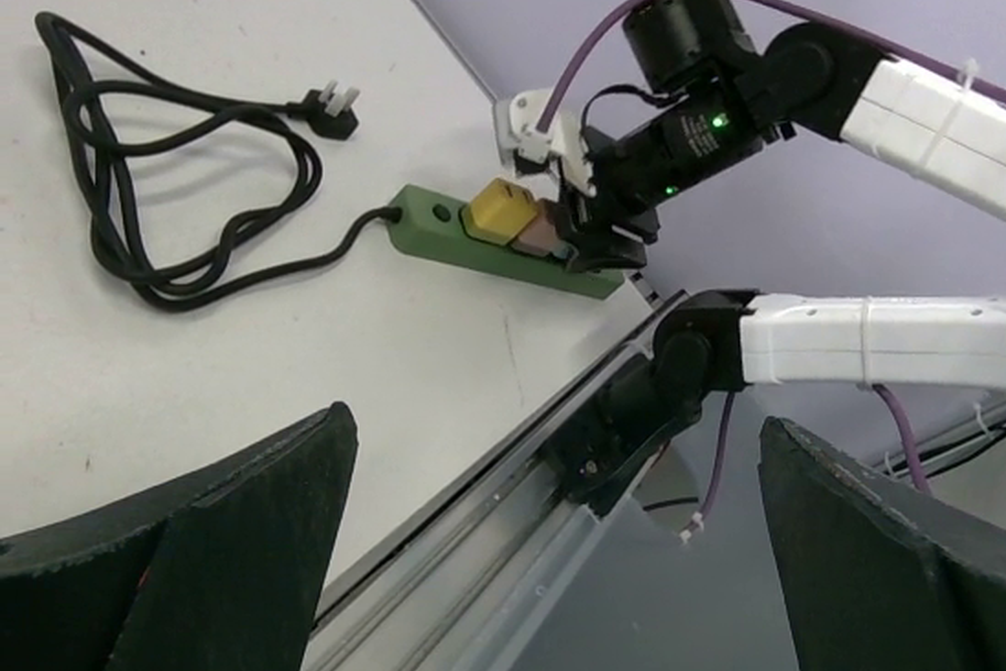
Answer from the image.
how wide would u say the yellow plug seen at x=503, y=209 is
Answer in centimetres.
5.5 cm
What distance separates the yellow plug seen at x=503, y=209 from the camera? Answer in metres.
0.540 m
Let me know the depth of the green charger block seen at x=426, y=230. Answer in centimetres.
52.6 cm
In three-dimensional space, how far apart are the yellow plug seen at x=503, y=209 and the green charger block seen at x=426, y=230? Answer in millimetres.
59 mm
